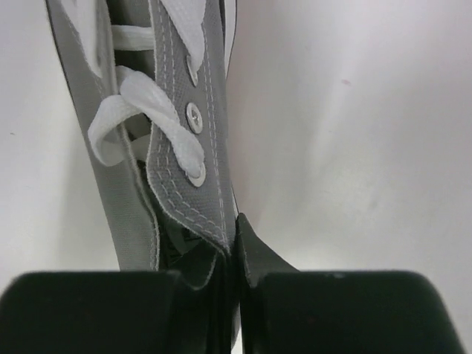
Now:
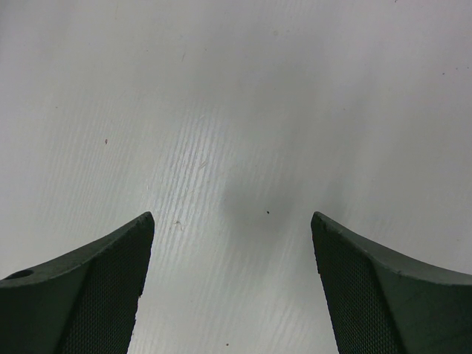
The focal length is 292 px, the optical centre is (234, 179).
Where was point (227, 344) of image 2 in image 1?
out of view
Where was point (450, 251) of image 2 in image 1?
out of view
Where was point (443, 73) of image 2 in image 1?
out of view
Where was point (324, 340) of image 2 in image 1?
out of view
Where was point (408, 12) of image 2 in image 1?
out of view
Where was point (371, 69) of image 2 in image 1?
out of view
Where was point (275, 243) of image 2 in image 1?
out of view
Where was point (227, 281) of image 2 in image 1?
out of view
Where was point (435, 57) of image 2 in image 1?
out of view
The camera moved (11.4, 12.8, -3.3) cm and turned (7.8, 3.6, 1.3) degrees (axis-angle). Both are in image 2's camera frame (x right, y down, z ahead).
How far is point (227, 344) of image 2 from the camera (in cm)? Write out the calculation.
In image 1: out of view, so can't triangulate
Depth by eye ≈ 21.3 cm
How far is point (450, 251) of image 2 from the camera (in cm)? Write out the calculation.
In image 1: out of view, so can't triangulate
Depth by eye ≈ 18.4 cm
